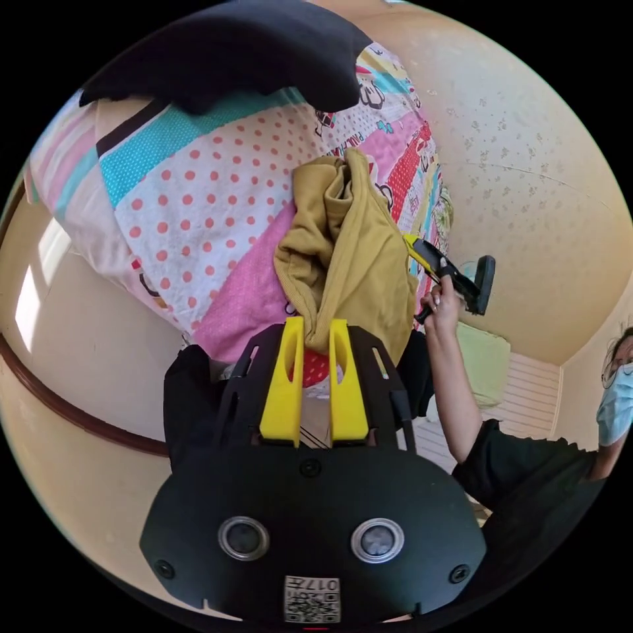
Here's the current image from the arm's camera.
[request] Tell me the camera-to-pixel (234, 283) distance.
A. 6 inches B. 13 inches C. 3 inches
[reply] A. 6 inches
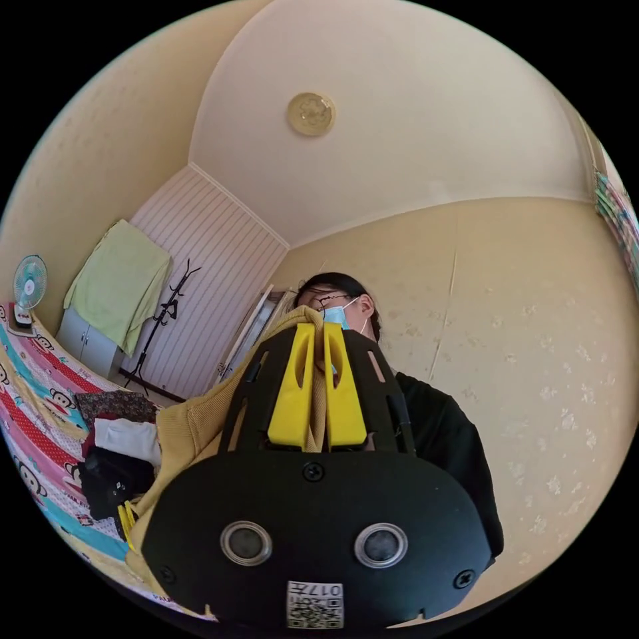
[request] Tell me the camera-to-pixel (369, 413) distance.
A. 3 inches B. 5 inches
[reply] A. 3 inches
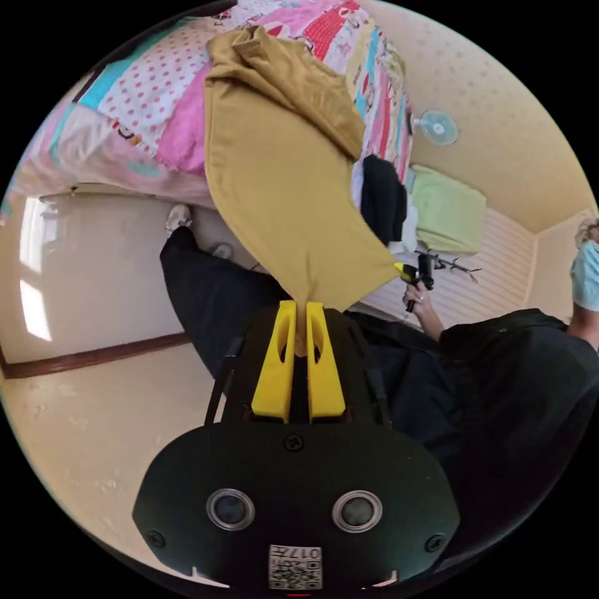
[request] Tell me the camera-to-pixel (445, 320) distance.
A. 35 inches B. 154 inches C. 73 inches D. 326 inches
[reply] C. 73 inches
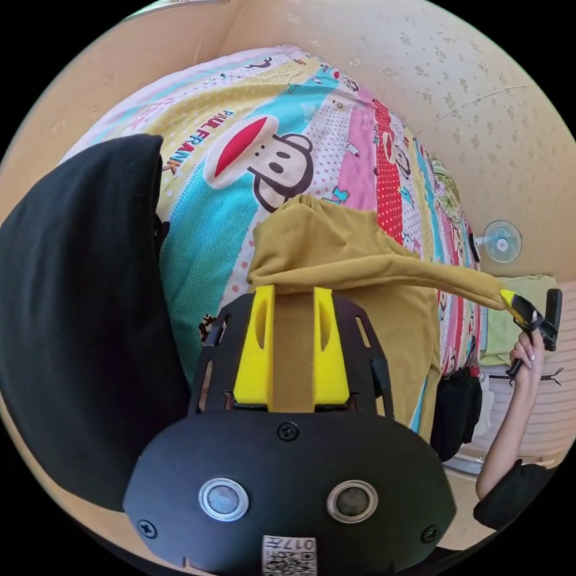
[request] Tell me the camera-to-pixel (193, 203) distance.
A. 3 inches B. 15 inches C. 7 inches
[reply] C. 7 inches
